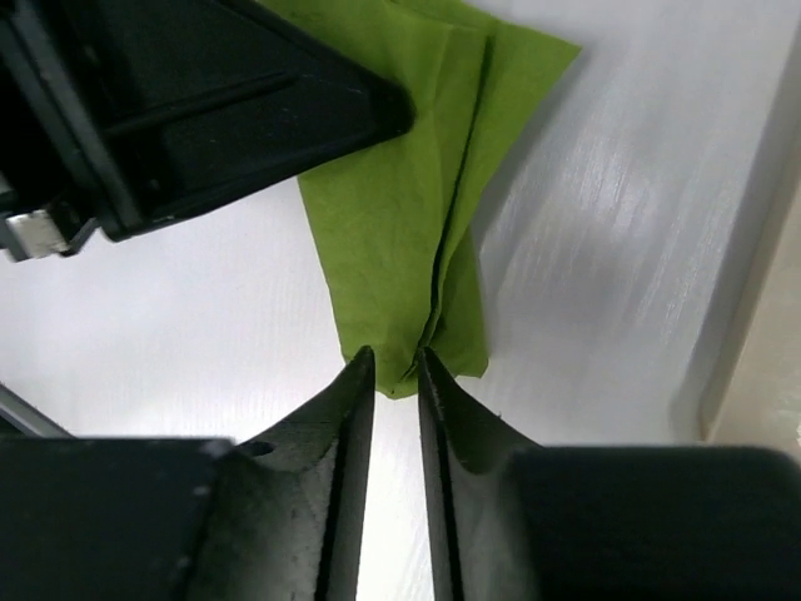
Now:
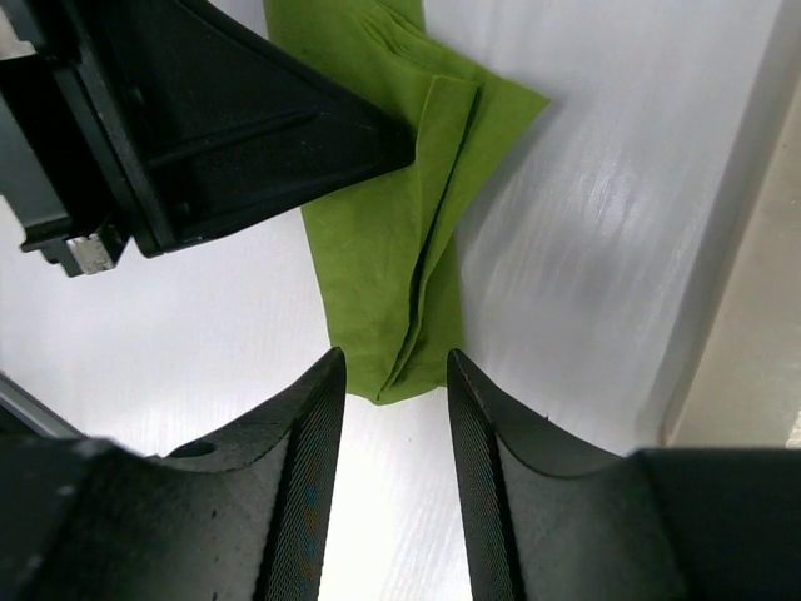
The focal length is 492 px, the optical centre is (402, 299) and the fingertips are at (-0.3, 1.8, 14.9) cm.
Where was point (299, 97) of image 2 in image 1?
[278, 57]
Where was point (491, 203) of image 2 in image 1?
[509, 180]
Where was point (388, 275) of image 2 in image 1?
[395, 256]
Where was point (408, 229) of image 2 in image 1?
[416, 204]
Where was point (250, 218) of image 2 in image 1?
[228, 195]
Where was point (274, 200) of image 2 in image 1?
[255, 176]
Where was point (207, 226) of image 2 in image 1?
[179, 204]
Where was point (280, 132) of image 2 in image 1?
[260, 97]
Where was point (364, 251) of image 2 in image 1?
[369, 230]
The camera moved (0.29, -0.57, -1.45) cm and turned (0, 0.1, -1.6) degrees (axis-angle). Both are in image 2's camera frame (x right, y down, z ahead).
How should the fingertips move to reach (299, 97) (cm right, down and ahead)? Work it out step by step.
Match in image 1: (278, 57)
Lens distortion: small
With the camera's turn undone = (278, 57) rotated by (0, -0.1, 1.6) degrees = (284, 54)
Disparity in y = 54 − 97 = -43 px
Pixels from centre = 54 − 299 = -245 px
Depth = (focal length × move down − pixels from centre × move ahead) / disparity = (492 × (-0.57) − (-245) × (-1.45)) / (-43) = (-280.44 − 355.25) / (-43) = -635.69 / (-43) = 14.8 cm
Right of the camera = (x − centre x) × depth / focal length = (299 − 402) × 14.8 / 492 = -3.1 cm
Down from the camera = (y − centre y) × depth / focal length = (97 − 299) × 14.8 / 492 = -6.1 cm
Offset = (right, down, depth) − fingertips = (-3.1, -6.1, 14.8) − (-0.3, 1.8, 14.9) = (-2.8, -7.9, -0.1) cm
Between the fingers? no
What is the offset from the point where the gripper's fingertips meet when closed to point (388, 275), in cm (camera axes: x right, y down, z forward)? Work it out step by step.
Match in image 1: (395, 256)
Lens distortion: small
With the camera's turn undone = (395, 256) rotated by (0, -0.1, 1.6) degrees = (395, 256)
Disparity in y = 256 − 275 = -19 px
Pixels from centre = 256 − 299 = -43 px
Depth = (focal length × move down − pixels from centre × move ahead) / disparity = (492 × (-0.57) − (-43) × (-1.45)) / (-19) = (-280.44 − 62.35) / (-19) = -342.79 / (-19) = 18.0 cm
Right of the camera = (x − centre x) × depth / focal length = (388 − 402) × 18.0 / 492 = -0.5 cm
Down from the camera = (y − centre y) × depth / focal length = (275 − 299) × 18.0 / 492 = -0.9 cm
Offset = (right, down, depth) − fingertips = (-0.5, -0.9, 18.0) − (-0.3, 1.8, 14.9) = (-0.2, -2.7, 3.1) cm
Between the fingers? no
